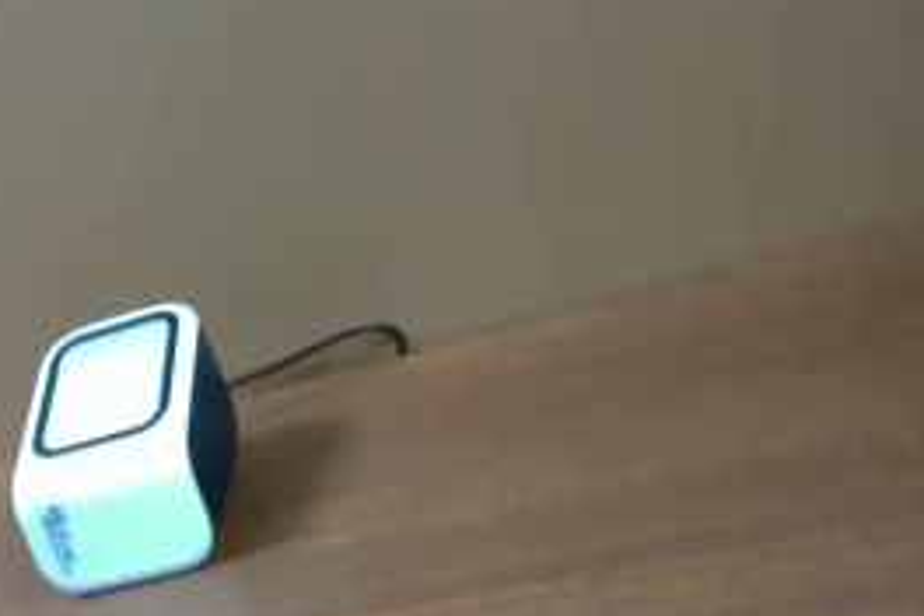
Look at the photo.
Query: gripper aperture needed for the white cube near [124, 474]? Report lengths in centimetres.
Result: 10.5 centimetres
